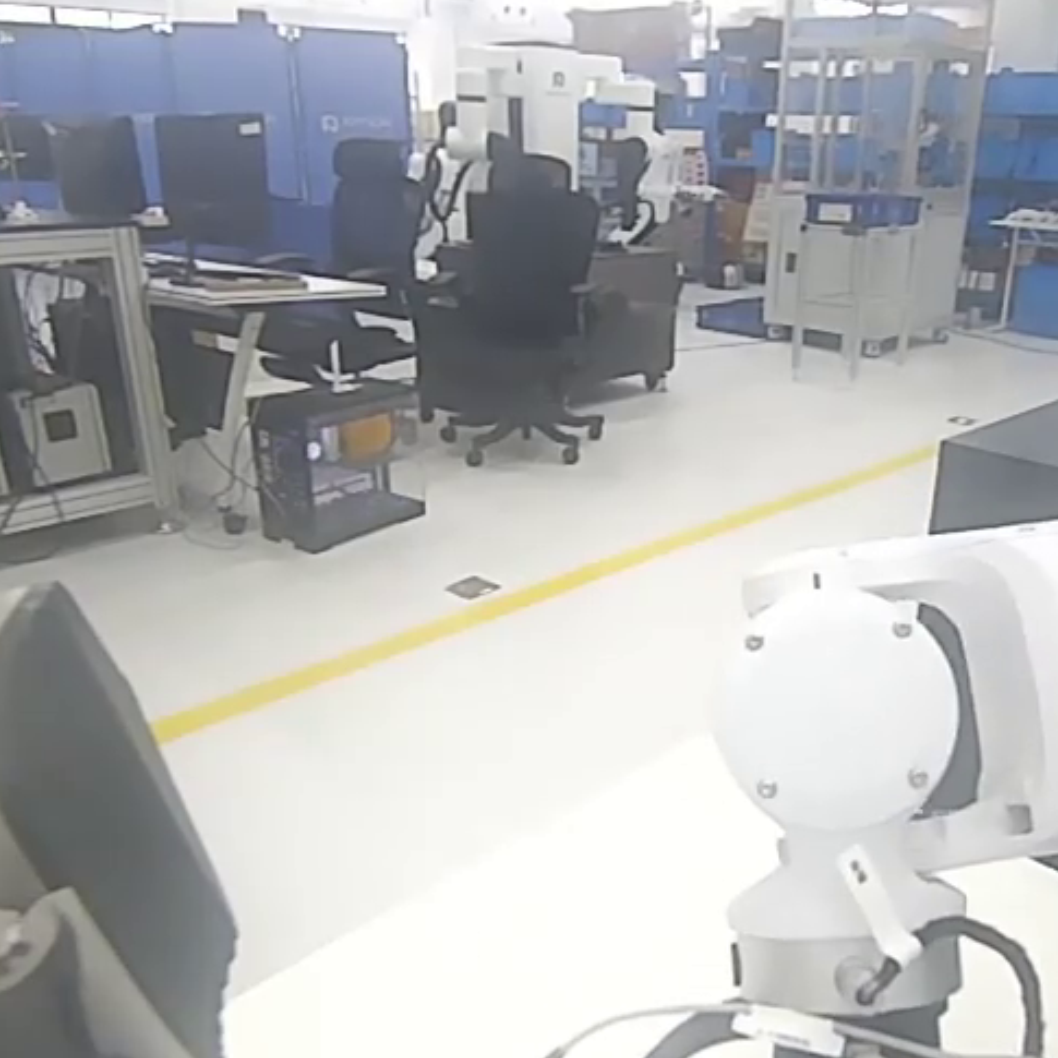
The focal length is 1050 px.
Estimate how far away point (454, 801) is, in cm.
201.5
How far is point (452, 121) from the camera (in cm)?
431.6
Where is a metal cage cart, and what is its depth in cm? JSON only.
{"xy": [875, 116], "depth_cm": 565.3}
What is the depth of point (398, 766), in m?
2.127
